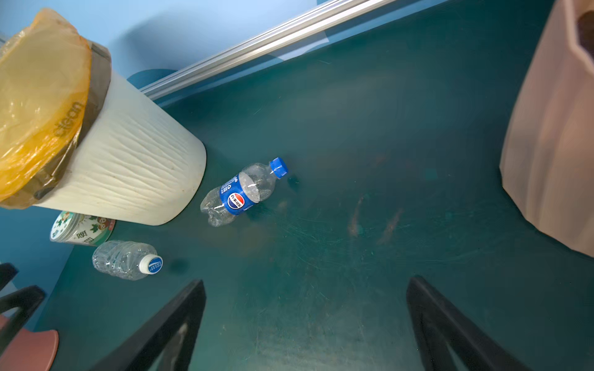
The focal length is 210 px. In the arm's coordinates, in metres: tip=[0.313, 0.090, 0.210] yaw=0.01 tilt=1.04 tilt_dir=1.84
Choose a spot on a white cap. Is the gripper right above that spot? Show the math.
White cap: at (150, 265)
Where the gripper would land: (367, 300)
Offset right in the image ≈ -0.370 m
Offset up in the image ≈ 0.052 m
Image right, in the arm's axes = (cos(yaw), sin(yaw)) = (cos(0.01), sin(0.01)) = (1.000, 0.010)
Image up, in the arm's axes = (-sin(yaw), cos(yaw)) = (-0.010, 1.000)
Move = offset right × image right + offset up × image up = -0.370 × (1.000, 0.010) + 0.052 × (-0.010, 1.000) = (-0.371, 0.048) m
Target = tip + move = (0.313, 0.090) + (-0.371, 0.048) = (-0.058, 0.138) m
Length of the move = √((-0.371)² + 0.048²) = 0.374 m
Lined up (within 0.02 m)? 0.374 ≥ 0.02, so no
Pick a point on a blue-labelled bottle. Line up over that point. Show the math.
Blue-labelled bottle: at (242, 192)
Where the gripper would land: (367, 300)
Offset right in the image ≈ -0.164 m
Offset up in the image ≈ 0.141 m
Image right, in the arm's axes = (cos(yaw), sin(yaw)) = (cos(0.01), sin(0.01)) = (1.000, 0.010)
Image up, in the arm's axes = (-sin(yaw), cos(yaw)) = (-0.010, 1.000)
Move = offset right × image right + offset up × image up = -0.164 × (1.000, 0.010) + 0.141 × (-0.010, 1.000) = (-0.165, 0.139) m
Target = tip + move = (0.313, 0.090) + (-0.165, 0.139) = (0.148, 0.229) m
Length of the move = √((-0.165)² + 0.139²) = 0.216 m
Lined up before the move (within 0.02 m)? 0.216 ≥ 0.02, so no
